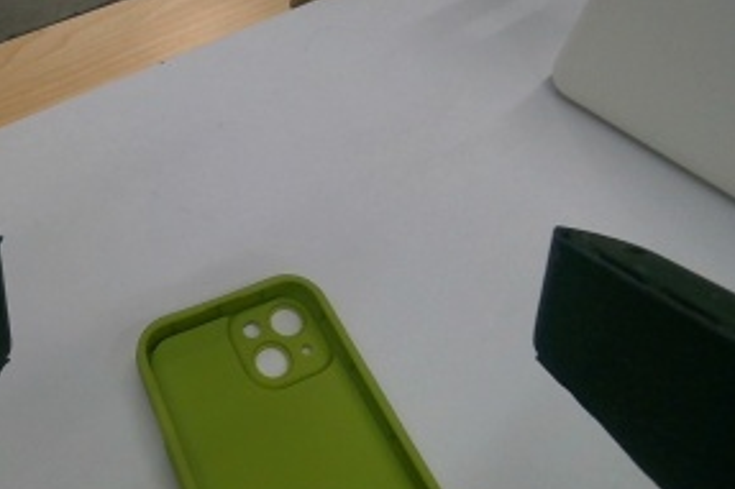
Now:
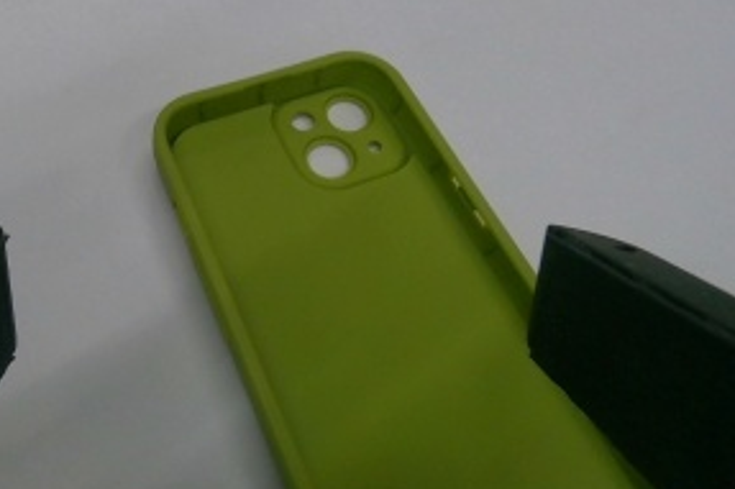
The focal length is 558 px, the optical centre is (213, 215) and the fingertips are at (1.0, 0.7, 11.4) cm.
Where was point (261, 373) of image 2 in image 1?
out of view
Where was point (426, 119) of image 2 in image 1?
[342, 329]
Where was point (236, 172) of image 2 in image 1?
[200, 377]
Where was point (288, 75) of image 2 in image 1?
[239, 296]
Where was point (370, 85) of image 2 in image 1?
[302, 297]
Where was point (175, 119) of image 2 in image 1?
[153, 336]
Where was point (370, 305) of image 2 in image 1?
[303, 488]
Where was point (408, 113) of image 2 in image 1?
[329, 323]
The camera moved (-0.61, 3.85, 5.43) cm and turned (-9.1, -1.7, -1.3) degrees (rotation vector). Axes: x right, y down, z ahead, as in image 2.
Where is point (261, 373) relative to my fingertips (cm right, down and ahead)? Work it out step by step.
Match in image 1: out of view, so can't triangulate
Estimated depth ~ 12.8 cm
Right of the camera = (x - centre x) * depth / focal length = (261 - 213) * 12.8 / 558 = 1.1 cm
Down from the camera = (y - centre y) * depth / focal length = (373 - 215) * 12.8 / 558 = 3.6 cm
From the fingertips = (right, down, depth) - fingertips = (1.1, 3.6, 12.8) - (1.0, 0.7, 11.4) = (0.1, 2.9, 1.4) cm
Between the fingers? no
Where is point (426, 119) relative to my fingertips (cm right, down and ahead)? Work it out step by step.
Match in image 1: (342, 329)
Lens distortion: small
Corrected for the turn = (342, 329) rotated by (9.1, 1.7, 1.3) degrees = (355, 242)
Disparity in y = 242 - 119 = 123 px
Pixels from centre = 242 - 215 = 27 px
Depth = (focal length * move down - pixels from centre * move ahead) / disparity = (558 * 3.85 - 27 * 5.43) / 123 = (2148.3 - 146.61) / 123 = 2001.69 / 123 = 16.3 cm
Right of the camera = (x - centre x) * depth / focal length = (426 - 213) * 16.3 / 558 = 6.2 cm
Down from the camera = (y - centre y) * depth / focal length = (119 - 215) * 16.3 / 558 = -2.8 cm
From the fingertips = (right, down, depth) - fingertips = (6.2, -2.8, 16.3) - (1.0, 0.7, 11.4) = (5.2, -3.5, 4.9) cm
Between the fingers? no
